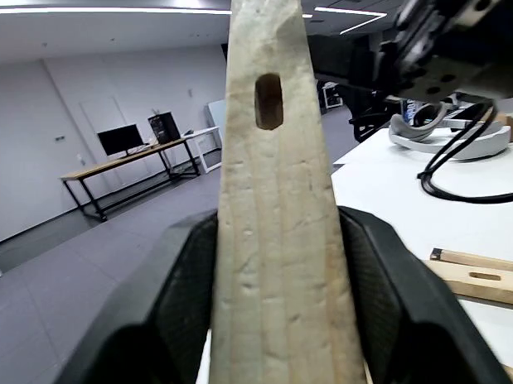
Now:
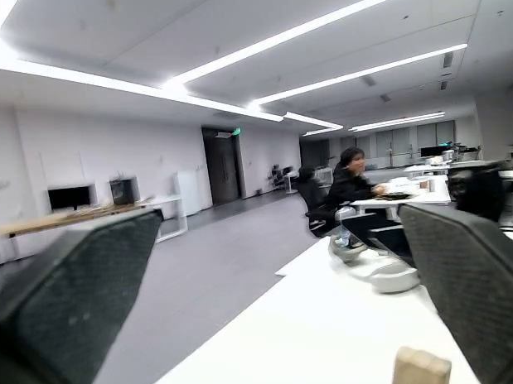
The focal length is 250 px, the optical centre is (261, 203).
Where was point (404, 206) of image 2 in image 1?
moved
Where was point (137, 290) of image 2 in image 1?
on the gripper
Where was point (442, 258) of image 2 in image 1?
on the gripper
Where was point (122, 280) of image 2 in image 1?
on the gripper
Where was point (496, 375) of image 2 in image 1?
on the gripper
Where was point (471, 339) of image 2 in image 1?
on the gripper
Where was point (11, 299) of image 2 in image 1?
on the gripper
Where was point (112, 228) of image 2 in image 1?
on the gripper
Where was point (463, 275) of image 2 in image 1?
on the gripper
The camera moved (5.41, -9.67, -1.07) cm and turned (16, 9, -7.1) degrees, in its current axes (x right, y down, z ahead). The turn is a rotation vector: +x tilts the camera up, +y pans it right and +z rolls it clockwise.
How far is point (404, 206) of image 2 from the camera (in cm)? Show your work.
Same point in image 1: it moved, so can't triangulate
Depth by eye ~ 9.2 cm
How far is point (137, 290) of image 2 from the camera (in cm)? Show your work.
Same point in image 1: it moves with the camera, so can't triangulate
Depth by eye ~ 7.6 cm
